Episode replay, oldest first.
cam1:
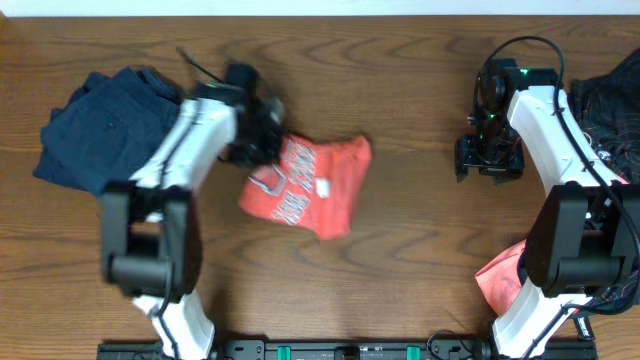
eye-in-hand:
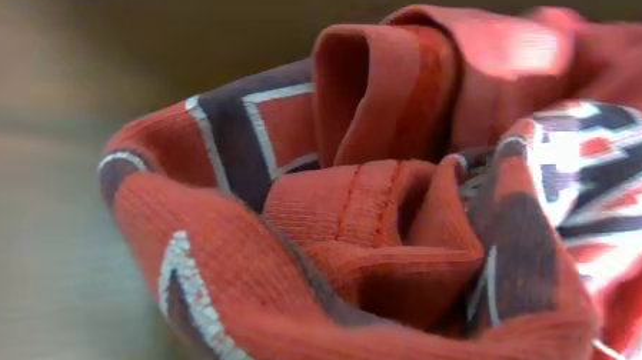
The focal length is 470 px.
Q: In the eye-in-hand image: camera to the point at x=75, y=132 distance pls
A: I'd say 14.8 centimetres.
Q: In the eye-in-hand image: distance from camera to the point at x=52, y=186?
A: Depth: 15.1 centimetres.
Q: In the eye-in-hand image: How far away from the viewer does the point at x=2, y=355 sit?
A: It's about 16.3 centimetres away.
